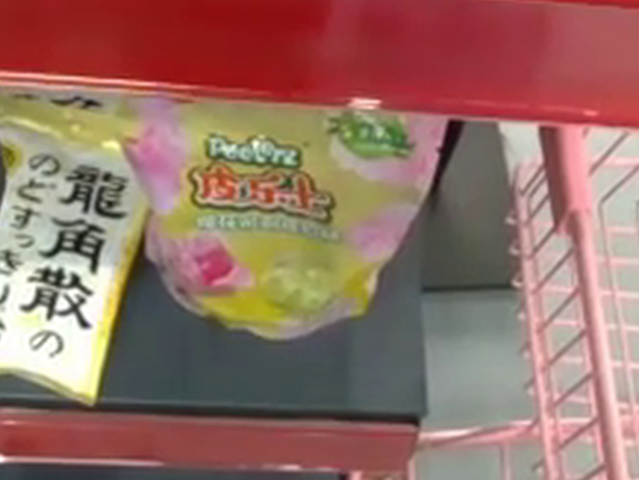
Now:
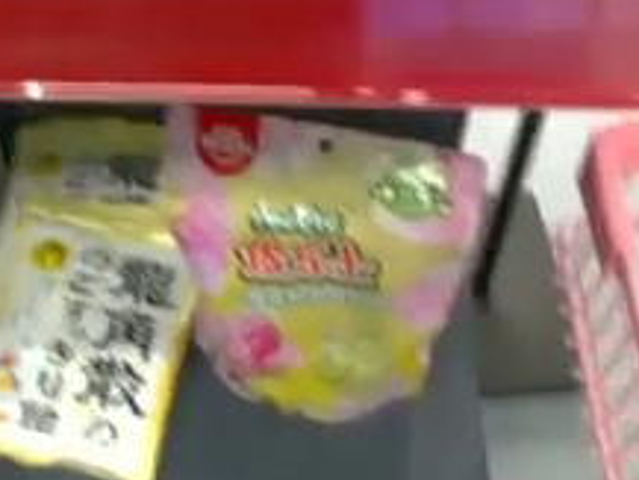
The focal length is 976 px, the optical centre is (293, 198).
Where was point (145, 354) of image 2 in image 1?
[93, 266]
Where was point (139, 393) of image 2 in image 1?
[86, 304]
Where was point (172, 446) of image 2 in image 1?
[115, 352]
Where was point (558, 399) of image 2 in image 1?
[495, 297]
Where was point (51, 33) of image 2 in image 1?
[2, 18]
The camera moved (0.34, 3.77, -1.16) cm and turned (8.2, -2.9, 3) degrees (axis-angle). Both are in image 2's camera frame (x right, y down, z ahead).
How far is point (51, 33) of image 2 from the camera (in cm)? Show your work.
Same point in image 1: (2, 18)
Lens distortion: small
Corrected for the turn = (2, 18) rotated by (-8.2, 2.9, -3) degrees = (54, 175)
Disparity in y = 175 - 33 = 142 px
Pixels from centre = 175 - 198 = -23 px
Depth = (focal length * move down - pixels from centre * move ahead) / disparity = (976 * 3.77 - (-23) * (-1.16)) / 142 = (3679.52 - 26.68) / 142 = 3652.84 / 142 = 25.7 cm
